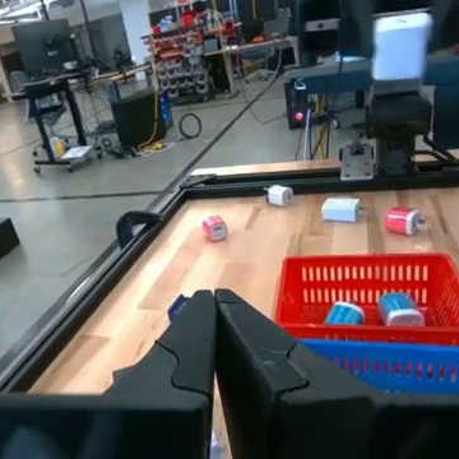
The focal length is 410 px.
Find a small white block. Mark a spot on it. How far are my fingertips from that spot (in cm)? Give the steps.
Where the fingertips would meet: pixel (214, 305), depth: about 11.0 cm
Small white block: pixel (341, 208), depth: about 60.0 cm
Forward = object depth - fingertip depth = 60.0 - 11.0 = 49.0 cm
Right of the fingertips: about 23.0 cm
Down from the fingertips: about -5.5 cm
Distance = sqrt(forward^2 + right^2 + down^2) = sqrt(49.0^2 + 23.0^2 + (-5.5)^2) = 54.4 cm
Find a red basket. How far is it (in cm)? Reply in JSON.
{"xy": [334, 278], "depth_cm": 42.6}
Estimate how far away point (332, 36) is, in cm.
42.7
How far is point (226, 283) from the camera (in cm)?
52.3
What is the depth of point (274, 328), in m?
0.081
